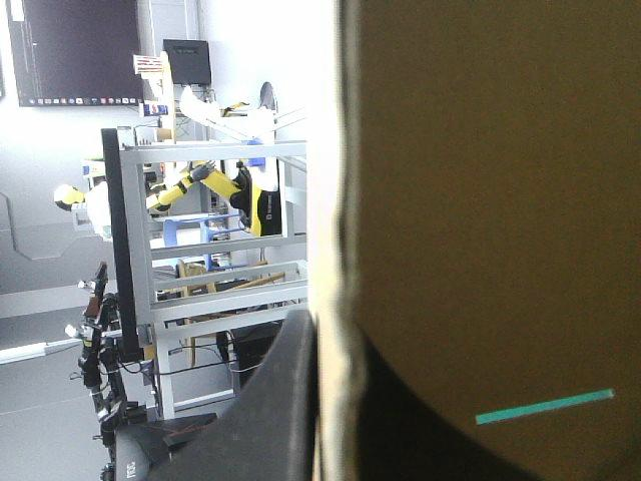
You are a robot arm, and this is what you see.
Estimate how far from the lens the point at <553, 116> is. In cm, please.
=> 8.6 cm
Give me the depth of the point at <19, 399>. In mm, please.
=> 2839 mm
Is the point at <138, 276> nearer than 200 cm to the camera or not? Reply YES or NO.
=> YES
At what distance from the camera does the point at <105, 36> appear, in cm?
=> 396.2 cm
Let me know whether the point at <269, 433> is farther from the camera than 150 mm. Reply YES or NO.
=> NO
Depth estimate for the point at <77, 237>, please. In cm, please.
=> 409.4 cm
